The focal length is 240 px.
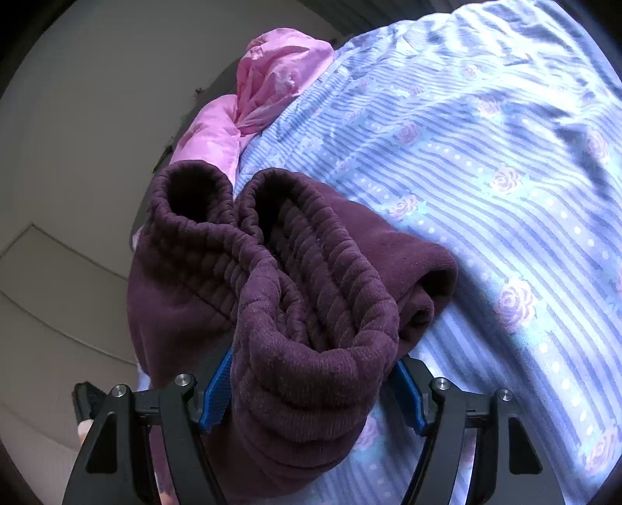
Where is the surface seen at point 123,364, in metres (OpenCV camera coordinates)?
(-1.460, 0.738, 1.290)

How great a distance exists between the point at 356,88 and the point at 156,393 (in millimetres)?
321

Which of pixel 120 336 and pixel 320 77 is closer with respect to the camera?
pixel 320 77

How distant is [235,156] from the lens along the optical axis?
419 millimetres

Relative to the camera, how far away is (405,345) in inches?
3.33

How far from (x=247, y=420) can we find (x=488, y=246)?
0.356 ft

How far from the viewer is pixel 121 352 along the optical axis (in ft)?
4.425

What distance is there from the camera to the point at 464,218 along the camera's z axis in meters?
0.091

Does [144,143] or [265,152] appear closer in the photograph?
[265,152]

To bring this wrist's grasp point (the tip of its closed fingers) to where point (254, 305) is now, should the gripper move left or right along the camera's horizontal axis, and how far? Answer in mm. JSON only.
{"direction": "left", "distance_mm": 19}

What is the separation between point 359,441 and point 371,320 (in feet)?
0.214

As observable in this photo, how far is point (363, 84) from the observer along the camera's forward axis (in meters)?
0.217

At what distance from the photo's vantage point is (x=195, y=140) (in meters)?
0.414

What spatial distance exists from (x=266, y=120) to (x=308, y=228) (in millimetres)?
474

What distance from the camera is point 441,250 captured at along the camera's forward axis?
0.082 m

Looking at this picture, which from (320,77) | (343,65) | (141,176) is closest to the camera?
(343,65)

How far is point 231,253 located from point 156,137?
2012 mm

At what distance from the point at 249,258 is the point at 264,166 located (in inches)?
11.63

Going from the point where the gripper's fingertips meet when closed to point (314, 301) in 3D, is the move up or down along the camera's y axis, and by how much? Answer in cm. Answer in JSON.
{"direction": "up", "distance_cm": 2.4}

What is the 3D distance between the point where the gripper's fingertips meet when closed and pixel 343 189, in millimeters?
104

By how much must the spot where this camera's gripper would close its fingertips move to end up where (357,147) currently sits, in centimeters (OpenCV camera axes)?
(3.4, -13.6, 4.9)

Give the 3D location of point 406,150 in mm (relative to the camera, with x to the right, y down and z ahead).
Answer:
(60, -77, 135)

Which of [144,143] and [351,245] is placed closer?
[351,245]

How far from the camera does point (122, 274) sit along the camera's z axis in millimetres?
1854

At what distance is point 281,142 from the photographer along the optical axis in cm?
33.5

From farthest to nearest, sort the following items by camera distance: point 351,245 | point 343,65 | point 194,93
point 194,93, point 343,65, point 351,245

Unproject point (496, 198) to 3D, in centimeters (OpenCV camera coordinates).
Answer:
(8.1, -3.1, 8.1)
